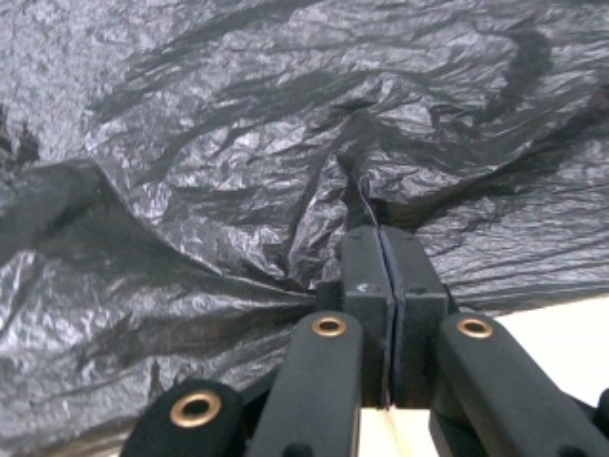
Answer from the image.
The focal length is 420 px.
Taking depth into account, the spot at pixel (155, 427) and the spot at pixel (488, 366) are 4.7 cm apart.
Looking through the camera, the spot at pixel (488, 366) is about 6.0 cm away.
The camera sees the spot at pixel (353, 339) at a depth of 6.8 cm.
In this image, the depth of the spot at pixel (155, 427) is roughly 5.5 cm.
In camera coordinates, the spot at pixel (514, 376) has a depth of 5.7 cm.
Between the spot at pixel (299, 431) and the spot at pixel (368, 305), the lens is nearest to the spot at pixel (299, 431).
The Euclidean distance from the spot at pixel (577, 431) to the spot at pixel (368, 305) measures 3.9 cm.
